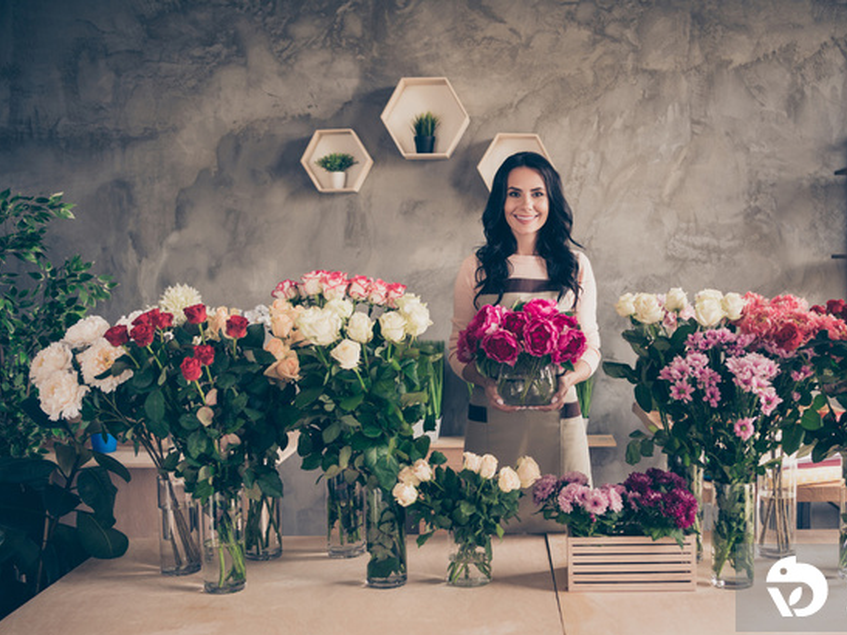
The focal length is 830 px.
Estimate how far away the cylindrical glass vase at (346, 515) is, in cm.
173.0
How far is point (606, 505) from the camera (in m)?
1.521
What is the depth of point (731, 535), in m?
1.533
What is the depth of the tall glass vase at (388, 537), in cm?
154.5
